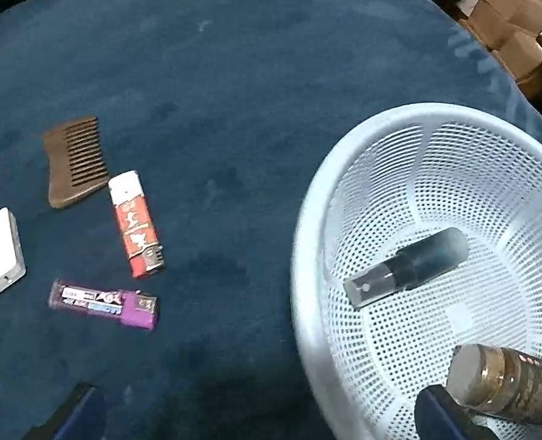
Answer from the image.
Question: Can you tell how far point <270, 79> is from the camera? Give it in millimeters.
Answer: Roughly 341 mm

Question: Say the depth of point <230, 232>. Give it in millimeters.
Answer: Roughly 253 mm

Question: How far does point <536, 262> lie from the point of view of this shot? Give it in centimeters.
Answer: Roughly 25 cm

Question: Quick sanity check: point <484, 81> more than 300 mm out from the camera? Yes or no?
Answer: Yes

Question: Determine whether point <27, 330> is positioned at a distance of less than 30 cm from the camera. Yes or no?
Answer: Yes

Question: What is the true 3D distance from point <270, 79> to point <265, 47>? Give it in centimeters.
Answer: Roughly 6 cm

